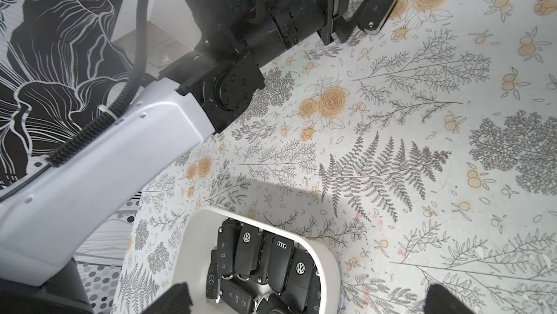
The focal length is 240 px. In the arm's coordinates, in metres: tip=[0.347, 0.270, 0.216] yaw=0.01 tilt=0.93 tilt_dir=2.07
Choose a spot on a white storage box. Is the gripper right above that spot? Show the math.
White storage box: pixel (326, 261)
Going straight down, the gripper lands at: (408, 266)
Gap right in the picture ≈ -0.073 m
Gap up in the picture ≈ 0.005 m
Picture right, in the arm's axes = (cos(yaw), sin(yaw)) = (cos(0.01), sin(0.01)) = (1.000, 0.010)
Picture up, in the arm's axes = (-sin(yaw), cos(yaw)) = (-0.010, 1.000)
Move = gap right × picture right + gap up × picture up = -0.073 × (1.000, 0.010) + 0.005 × (-0.010, 1.000) = (-0.073, 0.004) m
New position = tip + move = (0.347, 0.270) + (-0.073, 0.004) = (0.274, 0.274) m
Length of the move = √((-0.073)² + 0.004²) = 0.073 m
Lined up (within 0.02 m)? 0.073 ≥ 0.02, so no
